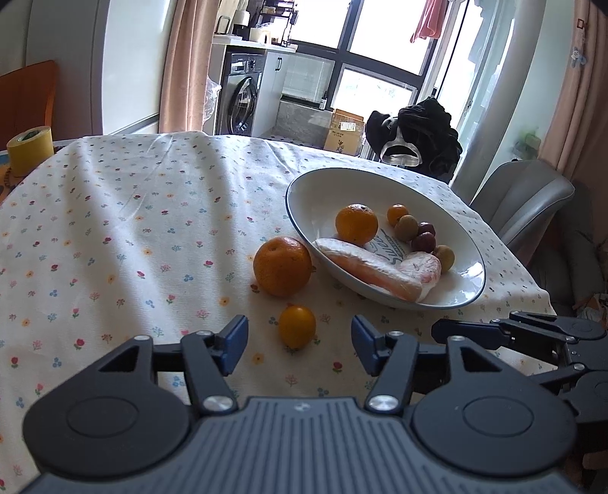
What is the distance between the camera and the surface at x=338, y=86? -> approximately 238 cm
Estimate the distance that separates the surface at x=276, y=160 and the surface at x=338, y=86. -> approximately 252 cm
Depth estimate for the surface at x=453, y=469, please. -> approximately 4 cm
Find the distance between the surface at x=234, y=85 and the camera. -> approximately 142 cm
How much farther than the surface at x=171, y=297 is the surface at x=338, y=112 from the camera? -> approximately 218 cm
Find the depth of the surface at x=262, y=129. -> approximately 229 cm
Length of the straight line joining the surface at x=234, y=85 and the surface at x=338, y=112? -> approximately 123 cm
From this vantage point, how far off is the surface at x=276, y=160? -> approximately 39 cm
